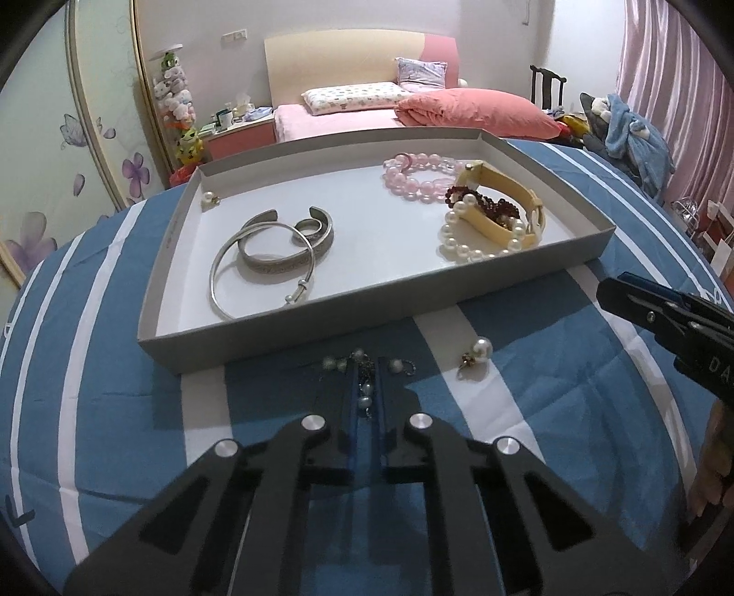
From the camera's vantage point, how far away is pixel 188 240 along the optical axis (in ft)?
0.60

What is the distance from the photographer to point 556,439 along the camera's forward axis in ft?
0.33

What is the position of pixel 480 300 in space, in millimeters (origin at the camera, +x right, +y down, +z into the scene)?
(66, 1, 154)

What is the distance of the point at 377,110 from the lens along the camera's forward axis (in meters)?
1.40

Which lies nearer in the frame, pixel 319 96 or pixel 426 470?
pixel 426 470

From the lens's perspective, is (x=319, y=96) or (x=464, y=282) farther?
(x=319, y=96)

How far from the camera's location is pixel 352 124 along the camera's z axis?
48.50 inches

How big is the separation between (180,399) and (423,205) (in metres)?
0.21

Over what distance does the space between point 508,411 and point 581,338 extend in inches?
2.90

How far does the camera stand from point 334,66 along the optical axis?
1.44 m

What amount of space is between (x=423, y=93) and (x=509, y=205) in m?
1.24

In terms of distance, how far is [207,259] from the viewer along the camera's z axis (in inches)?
7.07

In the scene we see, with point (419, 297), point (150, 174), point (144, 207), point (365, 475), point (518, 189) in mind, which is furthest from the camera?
point (150, 174)

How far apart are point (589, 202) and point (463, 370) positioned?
0.19 meters

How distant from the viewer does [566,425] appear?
104 millimetres

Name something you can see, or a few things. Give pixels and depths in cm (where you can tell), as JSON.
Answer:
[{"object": "pearl bracelet", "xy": [477, 238]}, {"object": "watch", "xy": [529, 201], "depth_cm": 17.4}, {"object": "pink bracelet", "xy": [415, 176]}, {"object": "small pearl", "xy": [209, 198], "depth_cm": 22.5}, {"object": "tray", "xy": [294, 337], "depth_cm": 12.7}, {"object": "striped cloth", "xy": [527, 403], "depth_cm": 11.4}]

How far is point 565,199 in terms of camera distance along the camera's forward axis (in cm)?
20.0

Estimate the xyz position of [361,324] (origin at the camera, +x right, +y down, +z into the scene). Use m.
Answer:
(-0.002, 0.013, 0.136)
